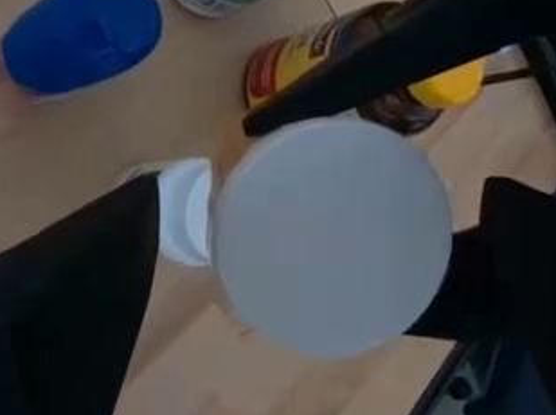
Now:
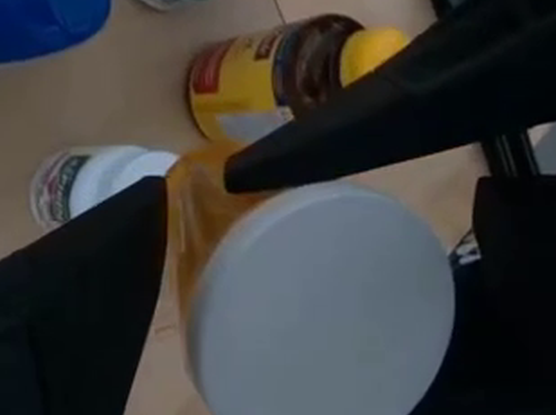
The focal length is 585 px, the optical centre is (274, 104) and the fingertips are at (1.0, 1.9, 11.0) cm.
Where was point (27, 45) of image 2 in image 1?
[86, 71]
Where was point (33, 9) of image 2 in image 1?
[87, 35]
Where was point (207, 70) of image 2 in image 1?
[263, 73]
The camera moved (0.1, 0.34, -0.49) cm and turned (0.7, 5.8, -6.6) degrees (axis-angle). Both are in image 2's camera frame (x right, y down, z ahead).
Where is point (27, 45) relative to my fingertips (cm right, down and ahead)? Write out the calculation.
Match in image 1: (86, 71)
Lens distortion: small
Without the rotation = (86, 71) rotated by (-0.7, -5.8, 6.6) degrees = (23, 51)
Disparity in y = 51 - 45 = 6 px, too small to triangulate
Depth by eye ≈ 22.0 cm
Right of the camera = (x - centre x) * depth / focal length = (27 - 274) * 22.0 / 585 = -9.3 cm
Down from the camera = (y - centre y) * depth / focal length = (45 - 104) * 22.0 / 585 = -2.2 cm
Offset = (right, down, depth) - fingertips = (-9.3, -2.2, 22.0) - (1.0, 1.9, 11.0) = (-10.3, -4.1, 11.0) cm
Between the fingers? no
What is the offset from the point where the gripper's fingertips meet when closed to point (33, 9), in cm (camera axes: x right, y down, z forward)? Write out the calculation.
Match in image 1: (87, 35)
Lens distortion: small
Without the rotation = (87, 35) rotated by (-0.7, -5.8, 6.6) degrees = (29, 14)
Disparity in y = 14 - 9 = 5 px, too small to triangulate
Depth by eye ≈ 21.5 cm
Right of the camera = (x - centre x) * depth / focal length = (33 - 274) * 21.5 / 585 = -8.9 cm
Down from the camera = (y - centre y) * depth / focal length = (9 - 104) * 21.5 / 585 = -3.5 cm
Offset = (right, down, depth) - fingertips = (-8.9, -3.5, 21.5) - (1.0, 1.9, 11.0) = (-9.9, -5.4, 10.5) cm
Between the fingers? no
